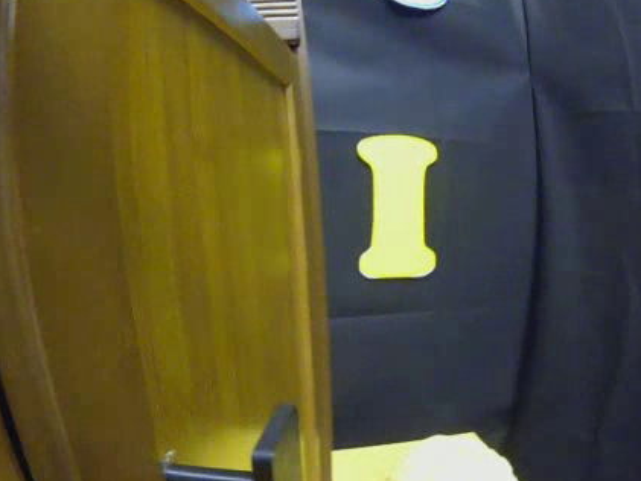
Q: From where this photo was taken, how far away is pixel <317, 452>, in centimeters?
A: 37.7 centimeters
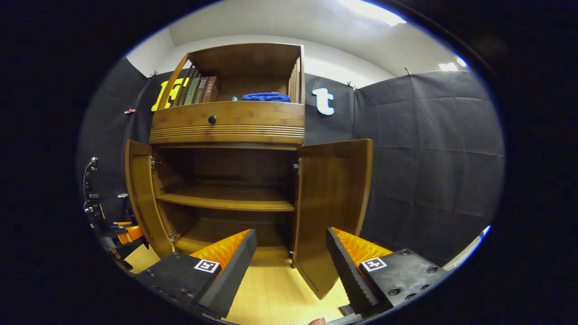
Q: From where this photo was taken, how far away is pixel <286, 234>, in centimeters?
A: 72.0 centimeters
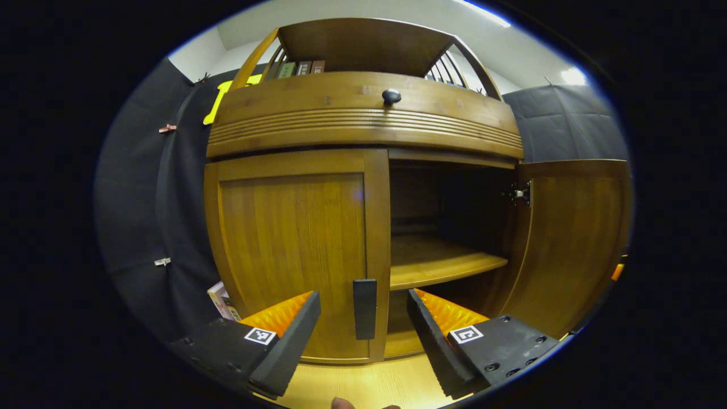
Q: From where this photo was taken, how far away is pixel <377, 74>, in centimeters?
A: 22.0 centimeters
